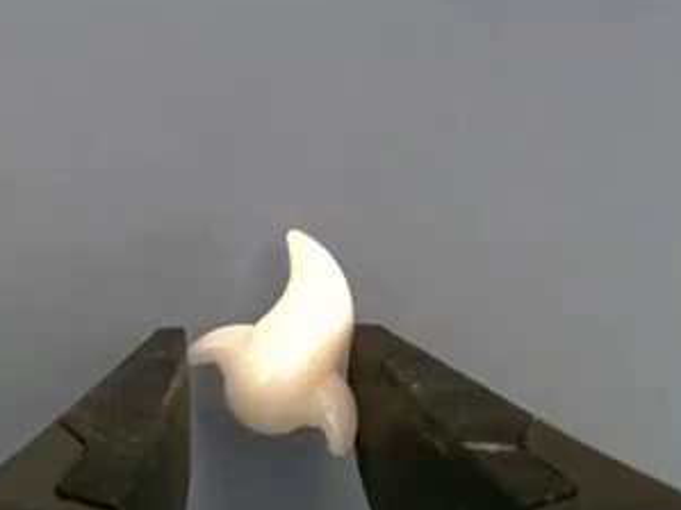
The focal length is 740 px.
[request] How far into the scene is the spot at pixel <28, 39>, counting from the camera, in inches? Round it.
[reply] 5 inches.
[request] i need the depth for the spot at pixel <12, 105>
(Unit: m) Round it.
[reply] 0.11 meters.
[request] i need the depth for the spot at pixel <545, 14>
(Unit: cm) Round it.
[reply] 15 centimeters.
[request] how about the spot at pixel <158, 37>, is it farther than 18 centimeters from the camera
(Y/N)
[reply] N.
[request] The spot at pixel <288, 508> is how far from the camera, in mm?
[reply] 113 millimeters.
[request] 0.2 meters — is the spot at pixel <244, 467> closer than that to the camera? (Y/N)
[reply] Y.
